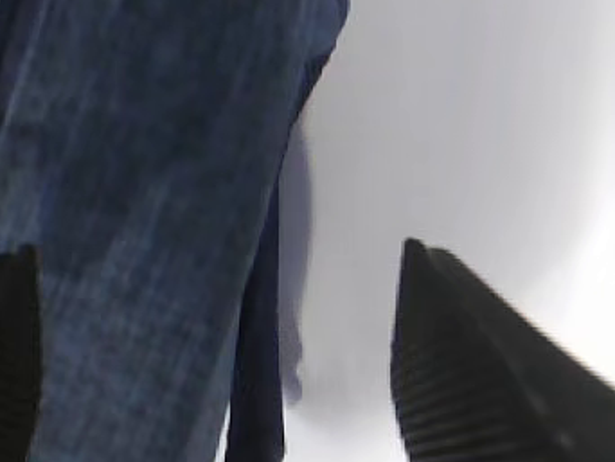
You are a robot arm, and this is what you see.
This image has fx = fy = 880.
- Less than 7 cm between the lens and the spot at pixel <90, 416>? Answer in JSON.
- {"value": false}
- In terms of distance to the camera, which is greater: the spot at pixel <367, 223> or the spot at pixel <596, 416>? Answer in JSON.
- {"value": "spot at pixel <367, 223>"}
- Which is farther from the spot the photo was taken from, the spot at pixel <114, 389> or the spot at pixel <335, 360>? Answer in JSON.
- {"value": "spot at pixel <335, 360>"}
